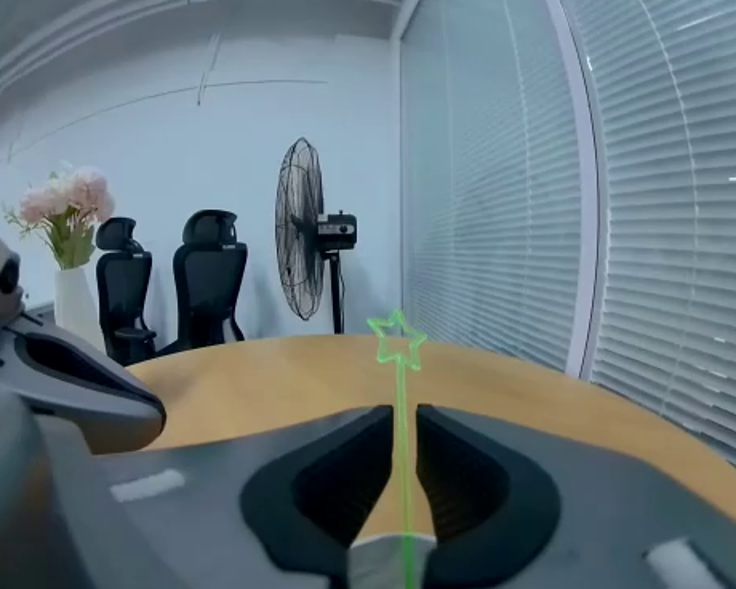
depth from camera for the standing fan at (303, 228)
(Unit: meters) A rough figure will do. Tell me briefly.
In this image, the depth of the standing fan at (303, 228) is roughly 0.9 metres.
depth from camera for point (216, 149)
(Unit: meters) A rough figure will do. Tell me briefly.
In this image, the depth of point (216, 149) is roughly 1.4 metres.
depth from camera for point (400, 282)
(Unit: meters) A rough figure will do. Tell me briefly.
In this image, the depth of point (400, 282) is roughly 1.5 metres.
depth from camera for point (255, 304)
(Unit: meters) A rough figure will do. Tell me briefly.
In this image, the depth of point (255, 304) is roughly 1.7 metres.
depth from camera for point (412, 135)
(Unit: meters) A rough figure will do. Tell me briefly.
In this image, the depth of point (412, 135) is roughly 1.2 metres.
